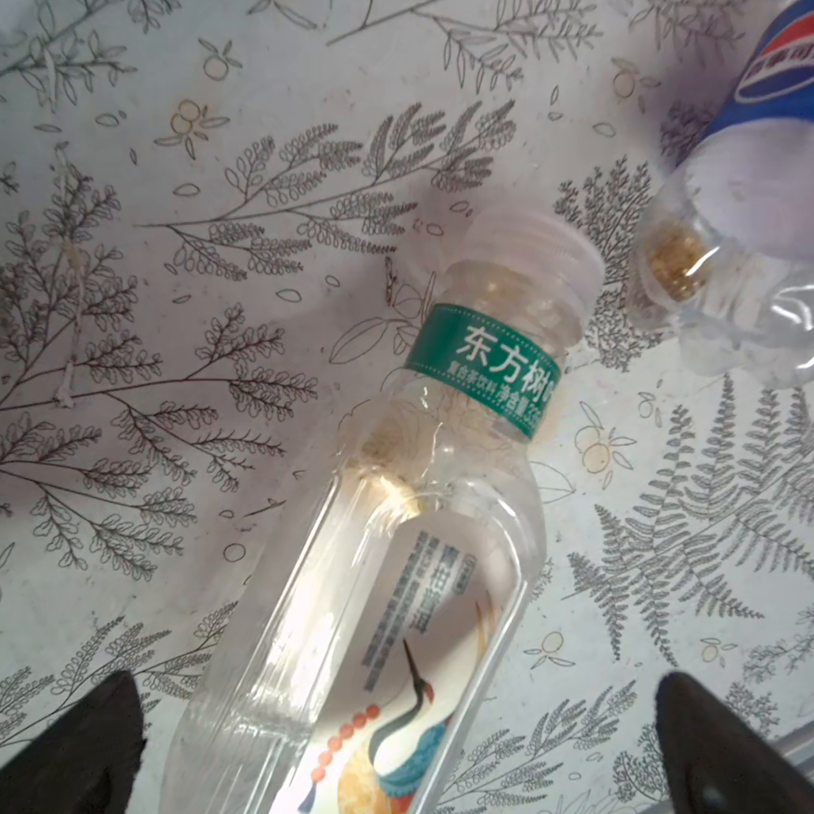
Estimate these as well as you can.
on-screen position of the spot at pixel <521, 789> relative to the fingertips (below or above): below
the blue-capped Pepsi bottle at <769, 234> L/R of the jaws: right
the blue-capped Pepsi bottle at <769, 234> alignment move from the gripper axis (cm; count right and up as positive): (9.1, 6.4)
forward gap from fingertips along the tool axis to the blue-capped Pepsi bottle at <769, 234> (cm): 6.9
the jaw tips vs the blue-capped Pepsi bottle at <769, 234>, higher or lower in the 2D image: lower
